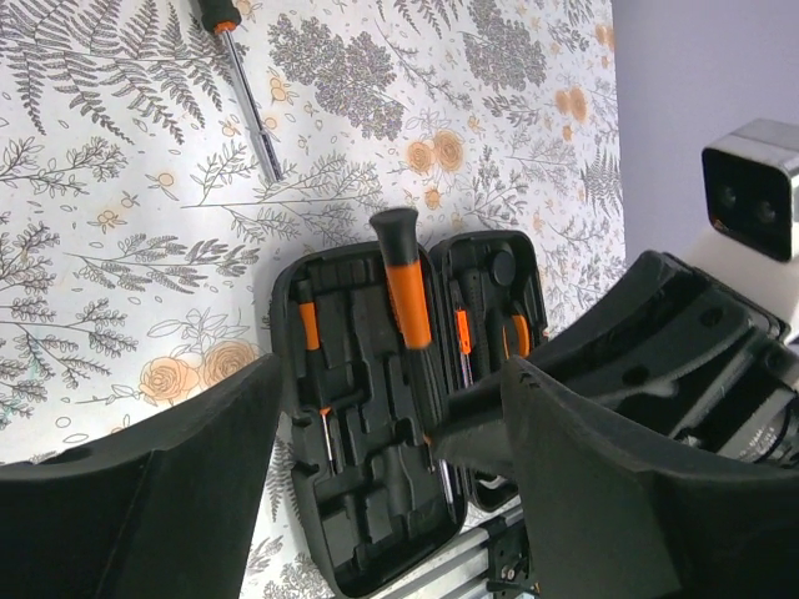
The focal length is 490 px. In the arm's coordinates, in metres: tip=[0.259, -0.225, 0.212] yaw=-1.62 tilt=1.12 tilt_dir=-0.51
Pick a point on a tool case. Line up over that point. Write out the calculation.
Tool case: pixel (381, 506)
Spot straight below the gripper: (174, 349)
Error right in the image ~ 0.144 m
Error up in the image ~ -0.121 m
Image right, in the arm's axes = (cos(yaw), sin(yaw)) = (cos(-1.62), sin(-1.62)) = (-0.049, -0.999)
Image up, in the arm's axes = (-sin(yaw), cos(yaw)) = (0.999, -0.049)
Move = error right * image right + error up * image up = 0.144 * (-0.049, -0.999) + (-0.121) * (0.999, -0.049) = (-0.128, -0.138) m
Target = tip + move = (0.259, -0.225) + (-0.128, -0.138) = (0.131, -0.363) m
Distance to move = sqrt((-0.128)**2 + (-0.138)**2) = 0.188 m
Already lined up (within 0.02 m)? 0.188 >= 0.02, so no
